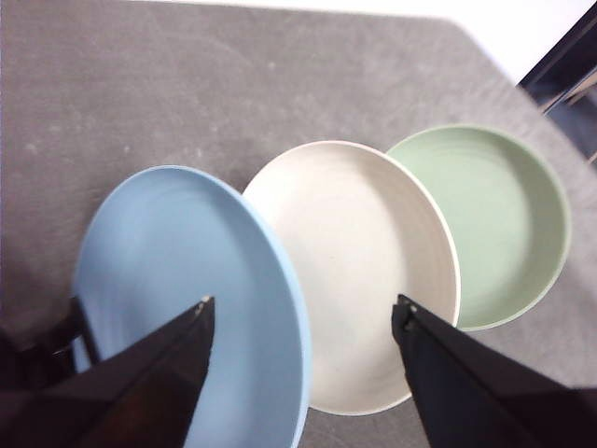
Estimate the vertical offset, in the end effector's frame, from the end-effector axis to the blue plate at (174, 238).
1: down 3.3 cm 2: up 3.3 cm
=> 1: down 3.3 cm
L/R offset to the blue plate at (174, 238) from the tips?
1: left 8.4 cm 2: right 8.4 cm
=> 1: left 8.4 cm
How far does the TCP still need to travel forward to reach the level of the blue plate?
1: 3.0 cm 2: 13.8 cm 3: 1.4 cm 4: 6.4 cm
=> 2: 13.8 cm
